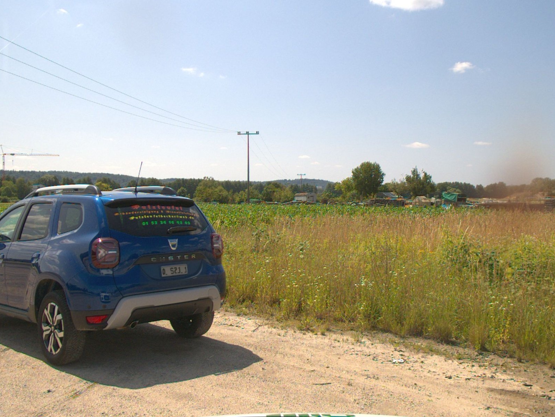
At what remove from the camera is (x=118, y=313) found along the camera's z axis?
4997 millimetres

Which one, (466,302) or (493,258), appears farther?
(493,258)

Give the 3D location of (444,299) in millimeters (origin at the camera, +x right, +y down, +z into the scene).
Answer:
(2025, 1047, 6767)

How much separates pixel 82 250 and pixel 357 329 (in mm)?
3411

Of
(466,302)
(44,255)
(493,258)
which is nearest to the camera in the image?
(44,255)

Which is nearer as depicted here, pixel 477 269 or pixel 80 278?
pixel 80 278

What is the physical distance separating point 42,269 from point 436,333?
430cm

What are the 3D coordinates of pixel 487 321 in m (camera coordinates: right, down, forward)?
(2.35, 1.20, 6.26)

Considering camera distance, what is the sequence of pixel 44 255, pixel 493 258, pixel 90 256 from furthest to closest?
pixel 493 258 > pixel 44 255 > pixel 90 256

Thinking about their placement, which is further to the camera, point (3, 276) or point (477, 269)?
point (477, 269)

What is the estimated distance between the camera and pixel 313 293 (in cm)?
775

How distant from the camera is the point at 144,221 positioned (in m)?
5.35

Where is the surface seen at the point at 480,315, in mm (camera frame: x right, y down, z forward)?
(2218, 1105, 6104)

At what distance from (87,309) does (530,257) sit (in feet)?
17.1

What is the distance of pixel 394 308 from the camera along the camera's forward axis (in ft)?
22.9

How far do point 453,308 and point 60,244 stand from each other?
14.7 feet

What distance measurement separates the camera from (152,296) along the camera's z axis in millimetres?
5261

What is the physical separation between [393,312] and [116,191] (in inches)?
141

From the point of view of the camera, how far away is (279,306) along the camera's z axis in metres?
8.14

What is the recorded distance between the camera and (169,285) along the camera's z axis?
5.37 metres

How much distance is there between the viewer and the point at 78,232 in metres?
5.25

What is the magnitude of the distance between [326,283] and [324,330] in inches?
55.9

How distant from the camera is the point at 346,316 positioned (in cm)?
734
